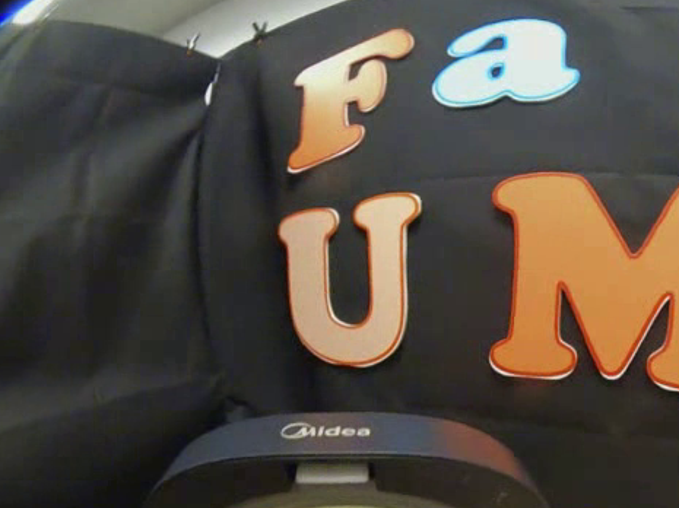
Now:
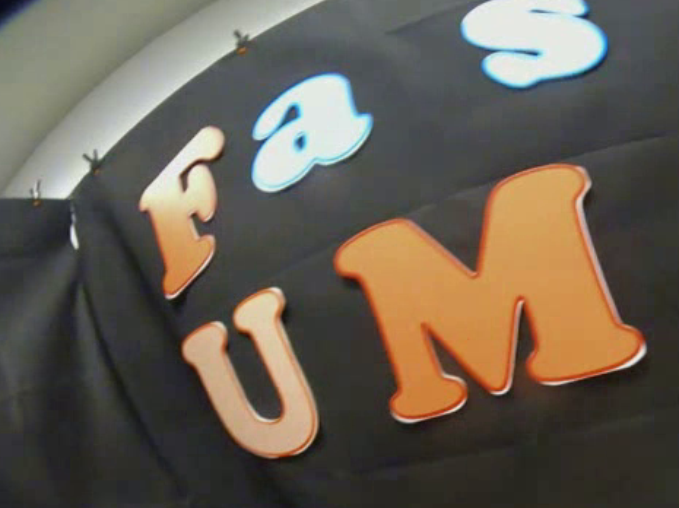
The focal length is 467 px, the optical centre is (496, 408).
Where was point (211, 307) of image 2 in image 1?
[331, 193]
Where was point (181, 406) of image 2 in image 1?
[250, 280]
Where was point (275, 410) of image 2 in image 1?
[357, 316]
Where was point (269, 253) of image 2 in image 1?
[420, 162]
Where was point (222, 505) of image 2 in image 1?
[248, 395]
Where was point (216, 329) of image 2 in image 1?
[329, 215]
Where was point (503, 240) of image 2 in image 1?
[673, 234]
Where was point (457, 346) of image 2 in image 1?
[586, 317]
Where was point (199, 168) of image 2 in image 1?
[376, 63]
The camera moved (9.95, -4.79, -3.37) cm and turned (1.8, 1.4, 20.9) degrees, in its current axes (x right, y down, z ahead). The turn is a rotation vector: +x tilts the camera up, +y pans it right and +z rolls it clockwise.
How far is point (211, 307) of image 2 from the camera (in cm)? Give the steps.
Same point in image 1: (331, 193)
Lens distortion: too large to triangulate
Depth ≈ 69.9 cm
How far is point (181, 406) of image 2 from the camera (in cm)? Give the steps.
Same point in image 1: (250, 280)
Lens distortion: too large to triangulate
Depth ≈ 83.5 cm
